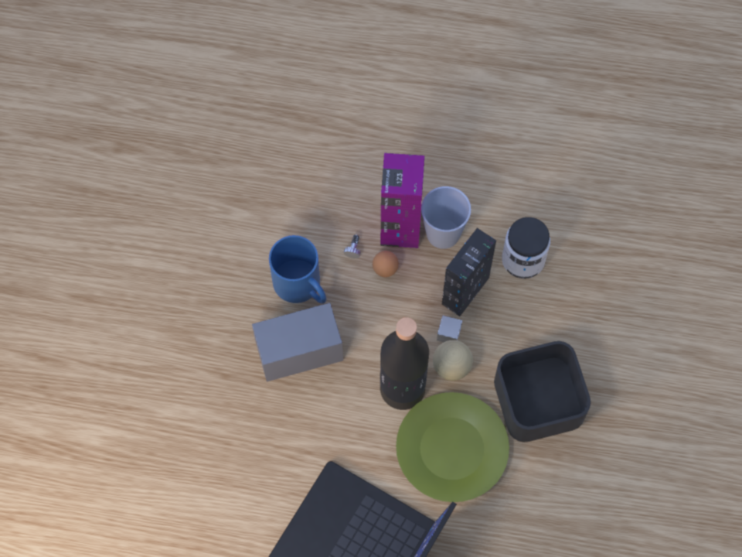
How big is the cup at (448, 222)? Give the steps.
Real span ≈ 10.2 cm
Endpoints: (441, 186), (453, 244)
Apparent span = √((453 - 441)² + (244 - 186)²) = 59 px
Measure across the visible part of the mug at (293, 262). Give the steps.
Real span ≈ 11.7 cm
Endpoints: (288, 236), (301, 302)
Apparent span = √((301 - 288)² + (302 - 236)²) = 67 px
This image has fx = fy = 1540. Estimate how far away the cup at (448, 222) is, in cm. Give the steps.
Depth = focal length × real span / apparent span = 1540 × 10.2 / 59 = 266.2 cm
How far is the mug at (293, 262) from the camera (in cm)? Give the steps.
Depth = focal length × real span / apparent span = 1540 × 11.7 / 67 = 268.9 cm
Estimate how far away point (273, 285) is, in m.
2.607
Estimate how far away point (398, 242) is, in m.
2.631
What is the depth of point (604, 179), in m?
2.698
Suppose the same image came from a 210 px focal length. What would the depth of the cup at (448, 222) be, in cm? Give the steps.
Depth = focal length × real span / apparent span = 210 × 10.2 / 59 = 36.3 cm
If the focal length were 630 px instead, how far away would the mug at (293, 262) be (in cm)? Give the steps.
Depth = focal length × real span / apparent span = 630 × 11.7 / 67 = 110.0 cm
